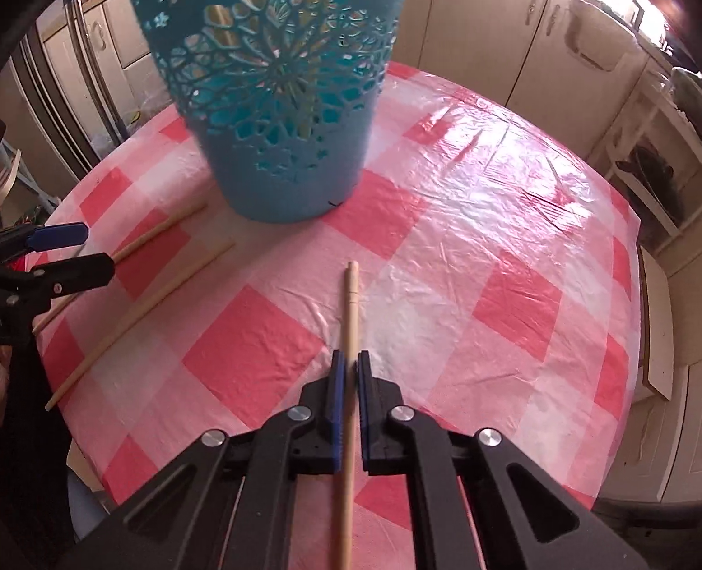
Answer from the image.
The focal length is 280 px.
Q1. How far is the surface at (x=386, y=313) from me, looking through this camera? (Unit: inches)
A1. 5.5 inches

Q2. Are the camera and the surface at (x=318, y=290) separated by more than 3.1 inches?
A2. yes

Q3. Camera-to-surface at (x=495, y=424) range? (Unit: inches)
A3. 4.5 inches

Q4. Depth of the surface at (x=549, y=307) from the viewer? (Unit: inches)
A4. 5.7 inches

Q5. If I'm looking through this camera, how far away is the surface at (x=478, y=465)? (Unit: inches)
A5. 2.3 inches

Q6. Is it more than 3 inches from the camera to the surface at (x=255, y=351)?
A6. yes

